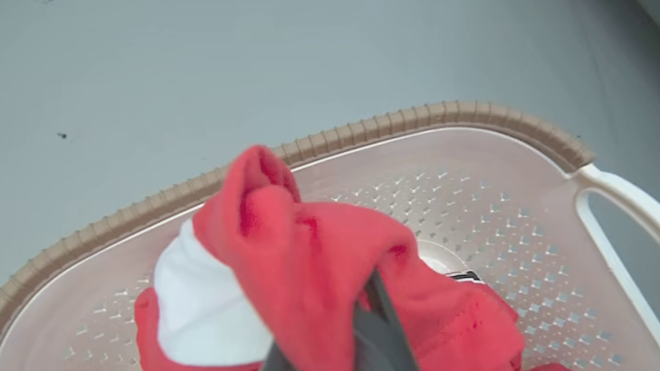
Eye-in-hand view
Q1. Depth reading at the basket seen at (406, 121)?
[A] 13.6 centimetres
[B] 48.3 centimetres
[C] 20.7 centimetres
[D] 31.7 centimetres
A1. C

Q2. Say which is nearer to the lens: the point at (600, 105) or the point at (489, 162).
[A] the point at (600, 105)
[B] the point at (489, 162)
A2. B

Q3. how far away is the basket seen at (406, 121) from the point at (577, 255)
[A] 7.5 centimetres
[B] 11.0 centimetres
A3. B

